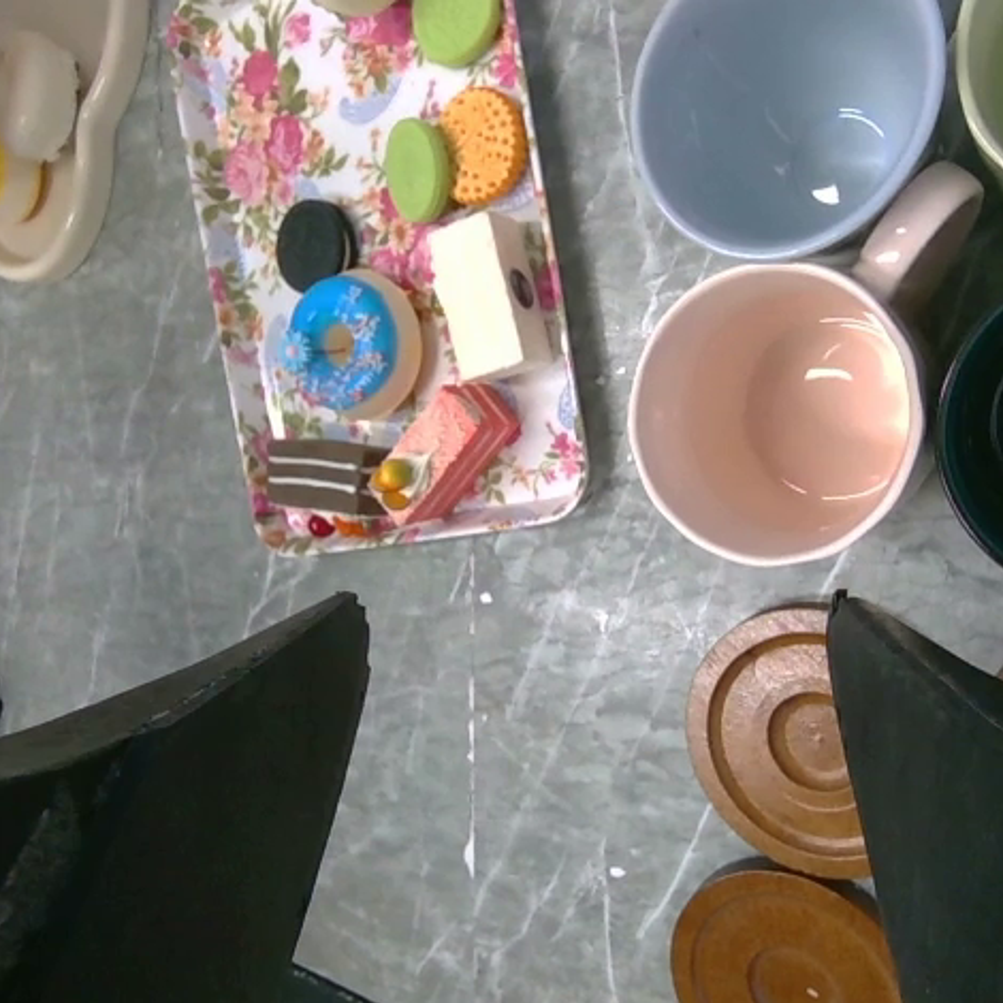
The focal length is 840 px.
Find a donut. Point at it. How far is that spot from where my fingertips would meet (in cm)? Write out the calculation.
Where the fingertips would meet: pixel (596, 612), depth ≈ 14.9 cm
Donut: pixel (351, 340), depth ≈ 38.0 cm
Forward = object depth − fingertip depth = 38.0 − 14.9 = 23.1 cm
Right of the fingertips ≈ -12.0 cm
Down from the fingertips ≈ -9.5 cm
Total distance = √(forward² + right² + down²) = √(23.1² + (-12.0)² + (-9.5)²) = 27.7 cm
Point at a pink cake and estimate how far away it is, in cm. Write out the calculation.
Pixel: (462, 432)
Edges: (409, 426), (475, 481)
Size in the image = √((475 − 409)² + (481 − 426)²) = 86 px
Actual size ≈ 3.9 cm
Distance = focal length × actual size ÷ size in the image = 840 × 3.9 ÷ 86 = 38.1 cm
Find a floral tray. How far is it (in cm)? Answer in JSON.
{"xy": [295, 90], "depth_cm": 42.1}
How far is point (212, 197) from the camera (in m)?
0.448
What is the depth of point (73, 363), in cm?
54.2
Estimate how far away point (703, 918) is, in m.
0.359
